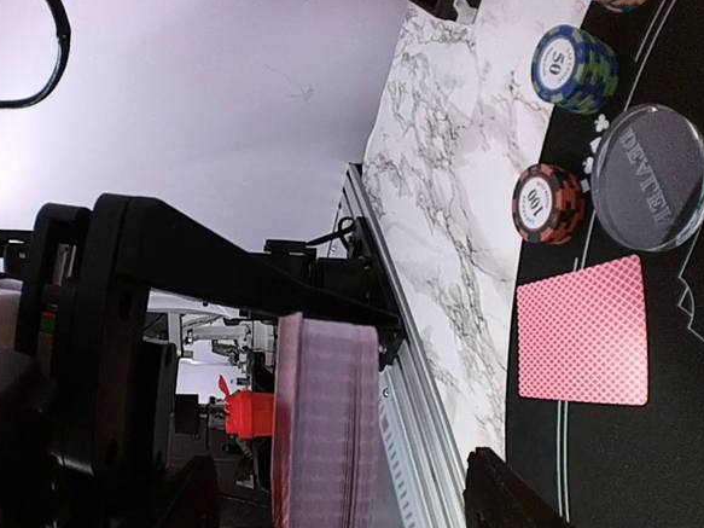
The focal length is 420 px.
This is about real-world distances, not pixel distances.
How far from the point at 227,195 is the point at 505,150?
0.487m

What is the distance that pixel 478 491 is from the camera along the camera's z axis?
0.085 metres

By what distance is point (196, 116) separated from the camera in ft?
1.754

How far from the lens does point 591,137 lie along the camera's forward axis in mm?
175

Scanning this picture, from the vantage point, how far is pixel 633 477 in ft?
0.436

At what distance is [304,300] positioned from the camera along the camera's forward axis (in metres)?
0.108

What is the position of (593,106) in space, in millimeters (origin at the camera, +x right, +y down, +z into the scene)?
(115, -74, 165)

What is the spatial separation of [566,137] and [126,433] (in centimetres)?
22.9

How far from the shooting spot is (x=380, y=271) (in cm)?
45.1

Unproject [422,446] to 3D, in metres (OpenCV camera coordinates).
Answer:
(0.061, 0.156, 0.331)

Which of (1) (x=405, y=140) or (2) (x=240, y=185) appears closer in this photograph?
(1) (x=405, y=140)

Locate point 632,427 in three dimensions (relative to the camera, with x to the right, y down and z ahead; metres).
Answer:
(0.119, 0.069, 0.140)

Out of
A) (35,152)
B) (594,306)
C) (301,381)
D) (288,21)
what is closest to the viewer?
(301,381)

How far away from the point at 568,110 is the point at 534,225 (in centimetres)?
6.6

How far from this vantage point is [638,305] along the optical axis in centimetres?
14.6

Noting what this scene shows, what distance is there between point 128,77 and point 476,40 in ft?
1.485

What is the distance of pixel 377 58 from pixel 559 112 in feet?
1.241

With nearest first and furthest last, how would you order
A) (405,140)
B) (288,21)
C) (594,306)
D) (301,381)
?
(301,381) < (594,306) < (405,140) < (288,21)

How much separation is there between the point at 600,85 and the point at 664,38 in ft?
0.128

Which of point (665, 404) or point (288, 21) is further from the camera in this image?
point (288, 21)

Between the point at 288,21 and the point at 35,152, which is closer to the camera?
the point at 288,21

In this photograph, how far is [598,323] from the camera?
0.168 m

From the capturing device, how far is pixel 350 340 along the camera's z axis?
7.4cm
